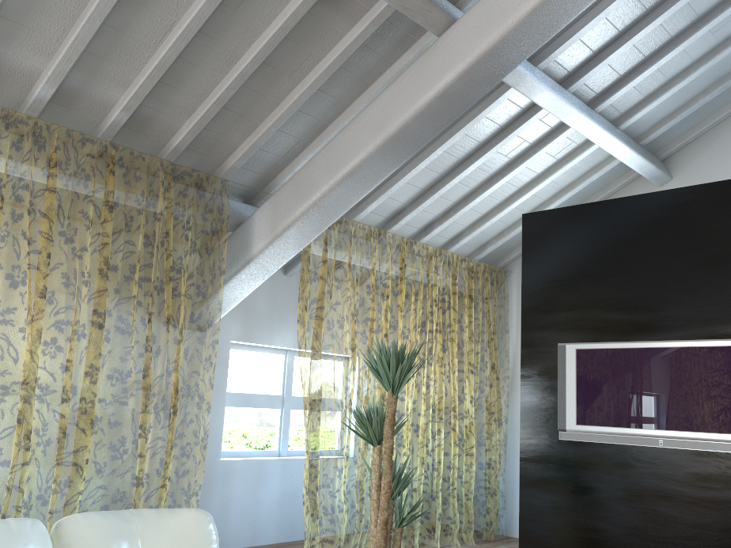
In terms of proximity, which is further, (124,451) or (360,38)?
(124,451)

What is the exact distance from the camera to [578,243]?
4.85 m

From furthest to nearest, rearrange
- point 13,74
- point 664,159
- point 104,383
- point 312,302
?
point 312,302 → point 104,383 → point 664,159 → point 13,74

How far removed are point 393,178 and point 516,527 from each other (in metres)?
3.57

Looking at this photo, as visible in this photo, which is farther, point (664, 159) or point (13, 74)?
point (664, 159)

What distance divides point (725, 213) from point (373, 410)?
2.43 meters

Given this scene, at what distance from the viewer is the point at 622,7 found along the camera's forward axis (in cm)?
451

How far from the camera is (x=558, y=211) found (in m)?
5.00

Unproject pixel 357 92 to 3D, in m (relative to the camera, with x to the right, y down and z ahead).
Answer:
(-0.05, -1.16, 4.50)

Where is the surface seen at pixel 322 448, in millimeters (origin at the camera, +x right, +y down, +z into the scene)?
(-688, 2792, 11207)

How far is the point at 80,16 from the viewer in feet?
11.4

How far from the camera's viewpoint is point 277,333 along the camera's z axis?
597 cm

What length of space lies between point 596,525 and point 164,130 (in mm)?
3659

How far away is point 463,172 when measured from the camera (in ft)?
18.1

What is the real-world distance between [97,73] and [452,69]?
1.92 meters

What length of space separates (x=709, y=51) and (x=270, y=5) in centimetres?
337

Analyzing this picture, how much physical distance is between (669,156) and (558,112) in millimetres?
1952

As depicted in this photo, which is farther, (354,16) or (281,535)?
(281,535)

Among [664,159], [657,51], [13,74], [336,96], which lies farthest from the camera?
[664,159]

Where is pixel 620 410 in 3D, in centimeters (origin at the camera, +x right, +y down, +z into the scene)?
(160, 86, 441)

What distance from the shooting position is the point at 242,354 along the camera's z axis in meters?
5.88

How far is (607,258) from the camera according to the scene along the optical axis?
4.69 metres

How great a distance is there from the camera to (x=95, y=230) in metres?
9.49
